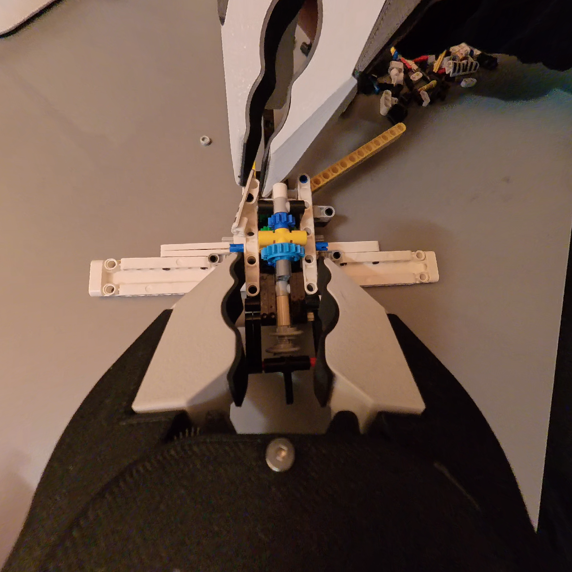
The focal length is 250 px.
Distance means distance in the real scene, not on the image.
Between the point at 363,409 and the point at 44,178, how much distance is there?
0.835 feet

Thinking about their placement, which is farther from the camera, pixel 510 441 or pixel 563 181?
pixel 563 181

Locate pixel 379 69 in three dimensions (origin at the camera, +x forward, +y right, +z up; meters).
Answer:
(0.244, 0.092, 0.211)

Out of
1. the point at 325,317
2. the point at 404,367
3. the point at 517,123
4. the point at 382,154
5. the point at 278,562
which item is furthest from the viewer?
the point at 517,123

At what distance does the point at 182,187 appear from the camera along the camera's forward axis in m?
0.192

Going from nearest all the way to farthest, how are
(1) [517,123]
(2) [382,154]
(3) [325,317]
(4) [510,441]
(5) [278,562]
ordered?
(5) [278,562]
(3) [325,317]
(4) [510,441]
(2) [382,154]
(1) [517,123]

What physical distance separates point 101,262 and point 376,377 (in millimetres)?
176

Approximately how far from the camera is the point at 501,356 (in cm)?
17.5

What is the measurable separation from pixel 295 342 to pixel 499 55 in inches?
15.55

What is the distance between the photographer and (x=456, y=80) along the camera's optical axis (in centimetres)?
26.1

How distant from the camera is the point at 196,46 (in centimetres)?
23.9

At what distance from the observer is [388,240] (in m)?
0.195

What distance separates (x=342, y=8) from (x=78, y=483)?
6.46 inches

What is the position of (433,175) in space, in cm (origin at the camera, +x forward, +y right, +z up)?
(21.9, 12.9, 9.6)

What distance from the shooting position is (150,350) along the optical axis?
0.077m

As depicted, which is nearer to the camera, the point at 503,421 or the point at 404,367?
the point at 404,367

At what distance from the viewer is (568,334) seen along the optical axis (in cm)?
18.5

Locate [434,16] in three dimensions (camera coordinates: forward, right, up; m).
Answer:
(0.171, 0.102, 0.185)

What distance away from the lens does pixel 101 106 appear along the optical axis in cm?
20.7

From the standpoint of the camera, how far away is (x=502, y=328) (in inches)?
7.14

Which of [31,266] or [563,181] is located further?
[563,181]

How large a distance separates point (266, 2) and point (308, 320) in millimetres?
139

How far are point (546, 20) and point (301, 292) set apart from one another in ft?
0.871
